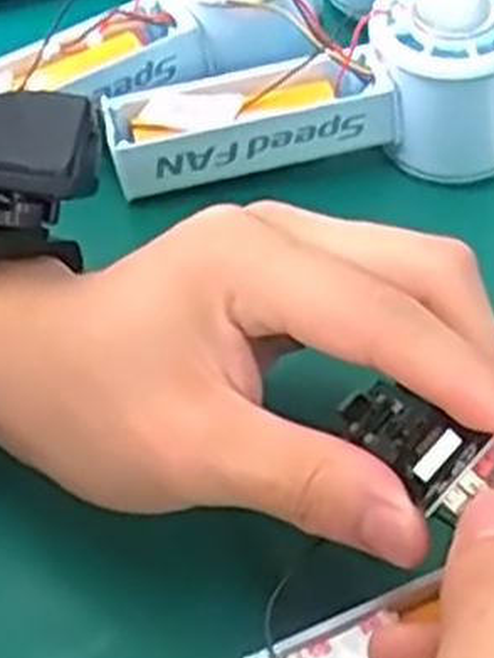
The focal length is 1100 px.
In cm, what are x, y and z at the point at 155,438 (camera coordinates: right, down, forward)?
(-2.0, 2.5, 25.6)

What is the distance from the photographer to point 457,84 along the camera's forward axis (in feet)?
1.17

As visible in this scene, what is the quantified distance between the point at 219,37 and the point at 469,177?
10.4 cm

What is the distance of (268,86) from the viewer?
38.3 centimetres

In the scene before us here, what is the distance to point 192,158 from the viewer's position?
376 mm

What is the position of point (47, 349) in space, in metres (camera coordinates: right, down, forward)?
(-0.048, 0.005, 0.273)

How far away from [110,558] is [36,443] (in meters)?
0.06

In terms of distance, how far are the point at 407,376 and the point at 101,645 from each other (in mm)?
119

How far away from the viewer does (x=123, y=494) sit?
0.879ft

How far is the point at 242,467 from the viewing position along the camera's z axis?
252 millimetres

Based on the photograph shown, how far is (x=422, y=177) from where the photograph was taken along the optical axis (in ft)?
1.30

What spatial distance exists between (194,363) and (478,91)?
0.535 ft

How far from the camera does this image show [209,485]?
0.839ft

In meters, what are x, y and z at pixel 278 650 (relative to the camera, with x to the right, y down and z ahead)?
(0.008, 0.074, 0.262)

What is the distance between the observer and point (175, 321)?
256 millimetres

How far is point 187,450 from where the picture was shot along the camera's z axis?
0.25 m
